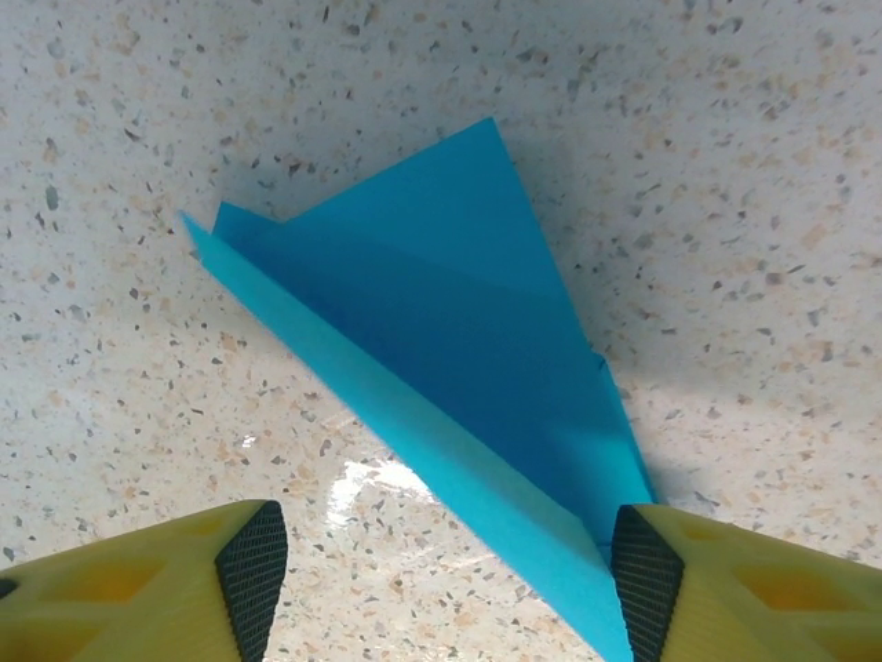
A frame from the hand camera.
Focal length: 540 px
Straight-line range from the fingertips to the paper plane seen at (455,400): 3.7 centimeters.
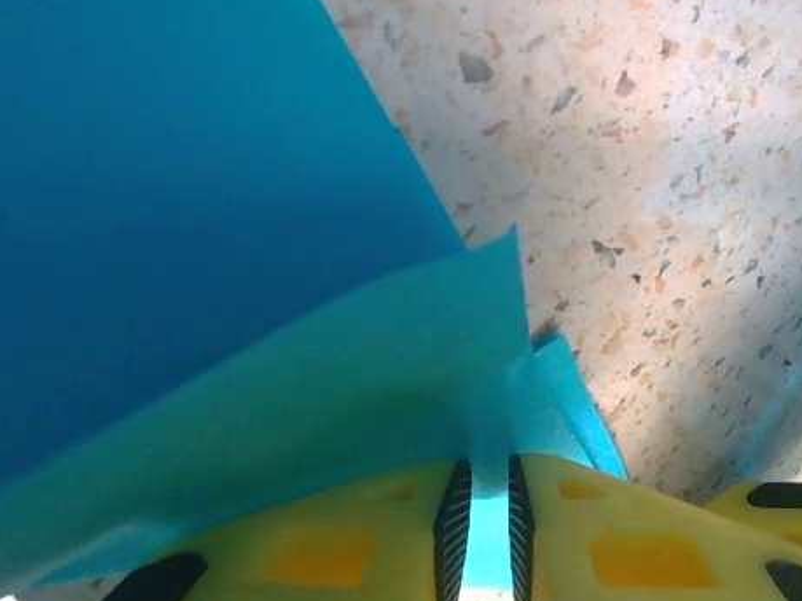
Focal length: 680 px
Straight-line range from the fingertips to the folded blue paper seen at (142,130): 6.5 centimeters.
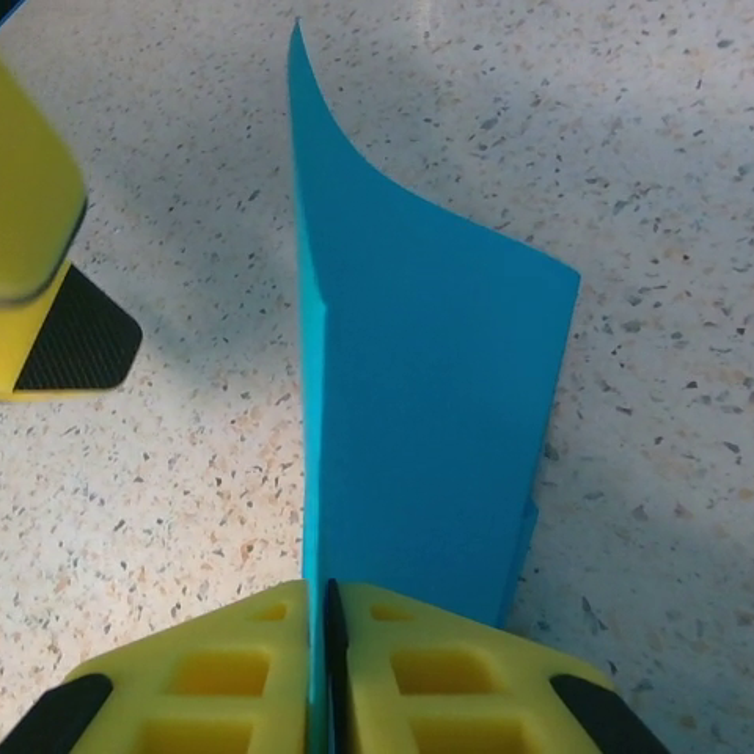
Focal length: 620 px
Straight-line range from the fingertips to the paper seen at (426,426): 5.8 centimeters.
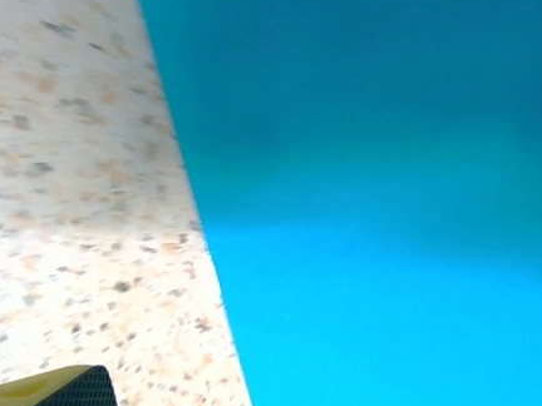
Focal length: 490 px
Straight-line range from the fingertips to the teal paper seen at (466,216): 4.6 centimeters.
